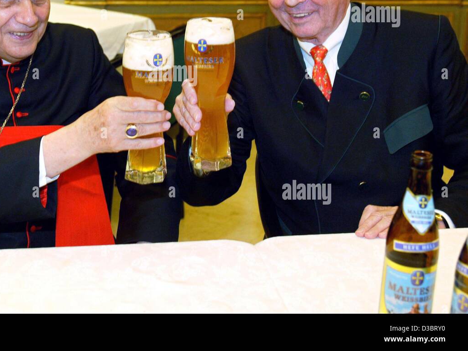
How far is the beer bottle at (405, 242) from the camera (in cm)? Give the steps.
Edges: (423, 150), (405, 313)
Physical size ≈ 21.5 cm
Apparent size = √((423 - 405)² + (313 - 150)²) = 164 px
Focal length ≈ 620 px
Depth = focal length · physical size / apparent size = 620 · 21.5 / 164 = 81.3 cm
